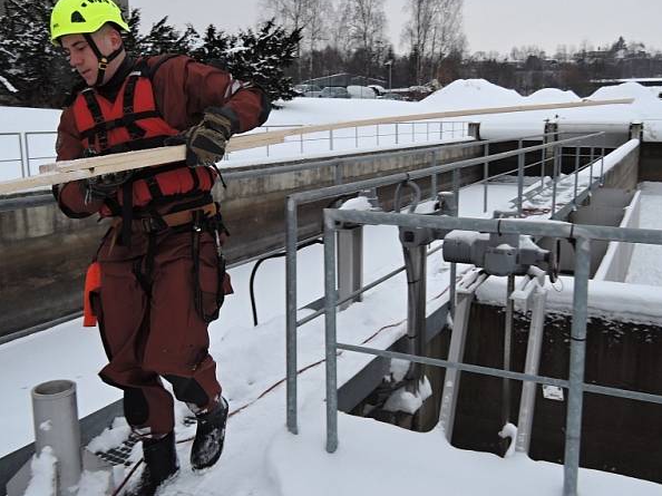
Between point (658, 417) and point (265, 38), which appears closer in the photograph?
point (658, 417)

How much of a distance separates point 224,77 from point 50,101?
19.4m

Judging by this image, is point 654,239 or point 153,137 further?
point 153,137

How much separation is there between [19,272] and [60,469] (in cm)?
625

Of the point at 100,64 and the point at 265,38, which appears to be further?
the point at 265,38

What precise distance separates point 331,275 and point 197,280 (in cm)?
50

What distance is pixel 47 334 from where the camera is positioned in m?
7.85

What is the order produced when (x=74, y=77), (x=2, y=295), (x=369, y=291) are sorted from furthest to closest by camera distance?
(x=74, y=77), (x=2, y=295), (x=369, y=291)

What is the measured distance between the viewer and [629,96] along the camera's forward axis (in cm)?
2943

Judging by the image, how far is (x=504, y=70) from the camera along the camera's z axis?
199ft

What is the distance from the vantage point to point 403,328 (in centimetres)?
436

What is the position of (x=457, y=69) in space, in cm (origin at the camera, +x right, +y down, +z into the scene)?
(1051, -1482, 5139)

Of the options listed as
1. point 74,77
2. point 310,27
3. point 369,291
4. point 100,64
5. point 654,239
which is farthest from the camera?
point 310,27

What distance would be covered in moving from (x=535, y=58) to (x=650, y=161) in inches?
2141

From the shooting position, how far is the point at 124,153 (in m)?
2.15

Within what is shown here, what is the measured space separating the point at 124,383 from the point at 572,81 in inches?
2505

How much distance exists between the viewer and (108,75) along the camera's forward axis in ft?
7.53

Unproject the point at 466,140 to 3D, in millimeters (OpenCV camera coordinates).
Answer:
(4516, -3570, 20727)

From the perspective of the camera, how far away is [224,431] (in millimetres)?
2666

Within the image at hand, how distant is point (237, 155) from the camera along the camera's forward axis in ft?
44.5

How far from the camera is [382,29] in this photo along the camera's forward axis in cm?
4799

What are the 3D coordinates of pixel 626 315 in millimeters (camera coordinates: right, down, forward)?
(2464, 565, 5198)

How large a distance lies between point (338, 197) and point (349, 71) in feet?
158
